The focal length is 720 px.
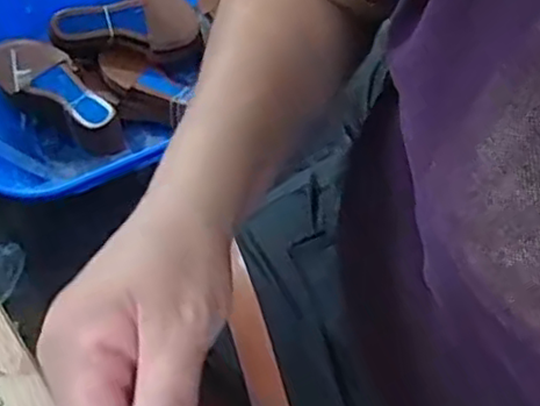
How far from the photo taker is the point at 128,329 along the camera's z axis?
0.817 ft

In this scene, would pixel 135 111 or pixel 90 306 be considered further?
pixel 135 111

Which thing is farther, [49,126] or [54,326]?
[49,126]

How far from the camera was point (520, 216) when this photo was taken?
0.712 ft

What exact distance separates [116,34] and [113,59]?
0.047m

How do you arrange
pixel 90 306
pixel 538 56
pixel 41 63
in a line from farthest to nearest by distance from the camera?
pixel 41 63 > pixel 90 306 > pixel 538 56

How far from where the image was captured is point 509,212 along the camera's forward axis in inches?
8.64

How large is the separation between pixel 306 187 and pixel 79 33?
795 millimetres

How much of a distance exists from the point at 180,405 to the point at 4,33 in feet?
3.832

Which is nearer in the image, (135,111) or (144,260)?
(144,260)

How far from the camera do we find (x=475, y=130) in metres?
0.223

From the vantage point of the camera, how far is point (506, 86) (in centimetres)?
20.8

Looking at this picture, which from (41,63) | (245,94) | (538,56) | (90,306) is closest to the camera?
(538,56)

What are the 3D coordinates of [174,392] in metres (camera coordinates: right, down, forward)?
(-0.031, 0.061, 0.240)

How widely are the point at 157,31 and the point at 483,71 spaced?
3.299 feet

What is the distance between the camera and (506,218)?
0.723 ft

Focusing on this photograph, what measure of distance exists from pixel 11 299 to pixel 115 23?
0.477 metres

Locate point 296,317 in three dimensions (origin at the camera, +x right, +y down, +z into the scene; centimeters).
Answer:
(1.8, 7.6, 50.0)

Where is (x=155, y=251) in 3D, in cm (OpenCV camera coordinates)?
(-4.2, 1.7, 26.5)

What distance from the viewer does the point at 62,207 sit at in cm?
118.9

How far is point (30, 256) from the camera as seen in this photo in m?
1.159

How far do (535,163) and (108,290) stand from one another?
5.81 inches

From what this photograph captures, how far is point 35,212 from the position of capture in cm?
116.6
